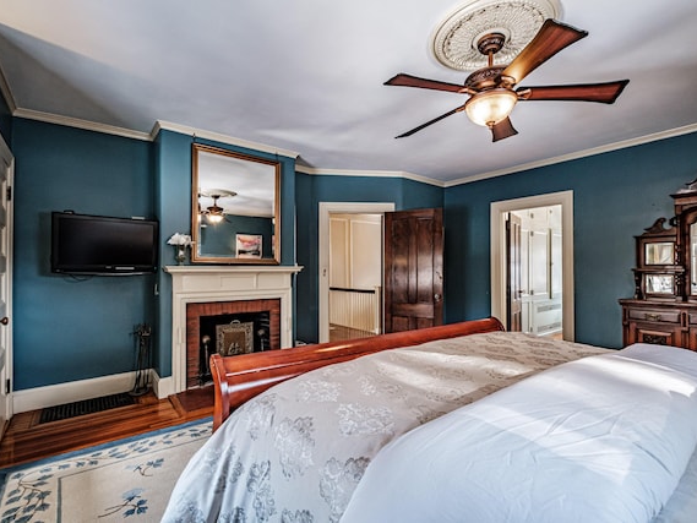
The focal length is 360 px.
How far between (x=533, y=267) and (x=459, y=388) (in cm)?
545

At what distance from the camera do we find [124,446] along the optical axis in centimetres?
237

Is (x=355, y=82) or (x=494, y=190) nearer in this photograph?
(x=355, y=82)

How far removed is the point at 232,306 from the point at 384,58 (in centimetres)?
262

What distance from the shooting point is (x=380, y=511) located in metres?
0.73

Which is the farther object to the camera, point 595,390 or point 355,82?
point 355,82

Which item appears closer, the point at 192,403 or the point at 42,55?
the point at 42,55

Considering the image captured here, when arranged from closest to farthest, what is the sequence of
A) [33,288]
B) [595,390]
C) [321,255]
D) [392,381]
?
[595,390] < [392,381] < [33,288] < [321,255]

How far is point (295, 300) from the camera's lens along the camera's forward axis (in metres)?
4.40

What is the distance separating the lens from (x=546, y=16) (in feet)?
6.06

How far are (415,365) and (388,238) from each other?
129 inches

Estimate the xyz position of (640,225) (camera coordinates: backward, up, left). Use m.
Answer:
(-3.63, 0.36, -2.96)

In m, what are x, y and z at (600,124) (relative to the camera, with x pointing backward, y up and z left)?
(-3.29, 1.26, -2.33)

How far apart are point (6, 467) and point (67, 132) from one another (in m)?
2.64

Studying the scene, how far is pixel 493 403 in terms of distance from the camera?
948 mm

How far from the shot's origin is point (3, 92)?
8.37 ft

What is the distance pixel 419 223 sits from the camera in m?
4.52

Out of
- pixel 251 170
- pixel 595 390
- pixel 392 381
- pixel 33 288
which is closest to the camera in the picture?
pixel 595 390

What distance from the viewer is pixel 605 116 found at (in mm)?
3133

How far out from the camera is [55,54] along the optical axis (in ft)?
7.31

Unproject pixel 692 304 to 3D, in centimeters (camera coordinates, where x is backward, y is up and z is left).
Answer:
(-300, -36, -290)

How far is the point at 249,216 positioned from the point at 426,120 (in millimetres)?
2018

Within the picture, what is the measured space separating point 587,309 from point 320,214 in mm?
3307
